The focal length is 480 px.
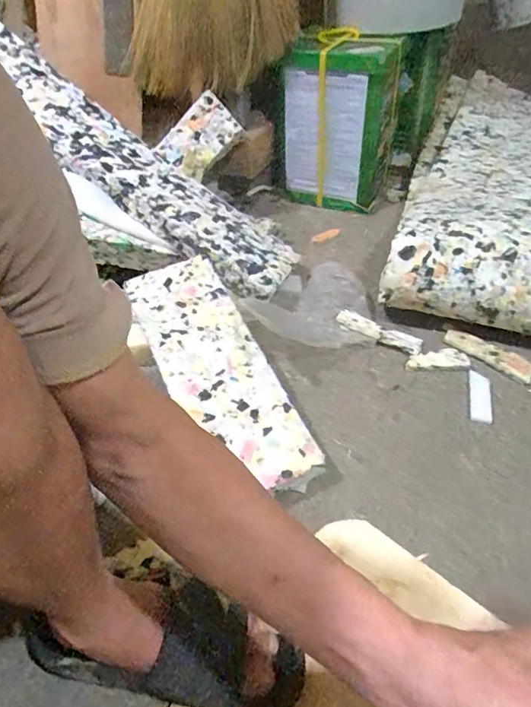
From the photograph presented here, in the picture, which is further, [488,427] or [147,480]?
[488,427]

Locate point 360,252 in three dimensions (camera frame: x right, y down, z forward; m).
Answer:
(0.197, -0.213, 1.005)

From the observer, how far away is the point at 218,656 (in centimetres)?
45.0

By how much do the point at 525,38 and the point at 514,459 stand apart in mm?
1450

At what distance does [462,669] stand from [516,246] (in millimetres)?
643

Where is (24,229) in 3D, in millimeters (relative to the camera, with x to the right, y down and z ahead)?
(-117, -60, 231)

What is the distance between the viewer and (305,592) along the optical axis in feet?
0.956

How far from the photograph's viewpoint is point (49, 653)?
46.2 cm

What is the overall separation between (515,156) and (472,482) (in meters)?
0.836

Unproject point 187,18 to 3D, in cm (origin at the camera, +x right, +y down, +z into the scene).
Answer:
(-15.0, -64.5, 90.8)

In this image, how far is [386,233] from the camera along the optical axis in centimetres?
107.3

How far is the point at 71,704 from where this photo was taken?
46.9 cm

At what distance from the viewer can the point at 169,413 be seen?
351 mm

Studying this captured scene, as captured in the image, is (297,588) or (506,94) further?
(506,94)

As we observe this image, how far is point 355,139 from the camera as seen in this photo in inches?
40.96

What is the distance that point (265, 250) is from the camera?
2.929 feet

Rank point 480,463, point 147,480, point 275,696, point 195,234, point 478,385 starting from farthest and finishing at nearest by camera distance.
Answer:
point 195,234 → point 478,385 → point 480,463 → point 275,696 → point 147,480

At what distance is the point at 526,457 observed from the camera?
64.9 cm

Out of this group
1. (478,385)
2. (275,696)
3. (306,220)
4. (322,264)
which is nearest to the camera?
(275,696)

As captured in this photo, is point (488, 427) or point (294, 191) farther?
point (294, 191)

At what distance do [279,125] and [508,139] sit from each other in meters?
0.551

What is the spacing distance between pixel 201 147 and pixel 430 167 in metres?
0.542

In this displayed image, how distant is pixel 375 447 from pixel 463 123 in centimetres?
96.7
